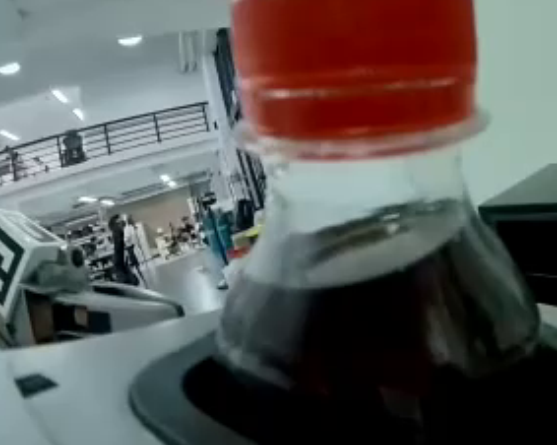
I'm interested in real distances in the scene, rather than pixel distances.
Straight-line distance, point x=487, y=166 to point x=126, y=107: 756 cm.
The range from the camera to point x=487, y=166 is 98 cm.
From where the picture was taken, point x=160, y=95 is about 677 cm away.
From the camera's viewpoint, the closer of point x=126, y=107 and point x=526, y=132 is point x=526, y=132.
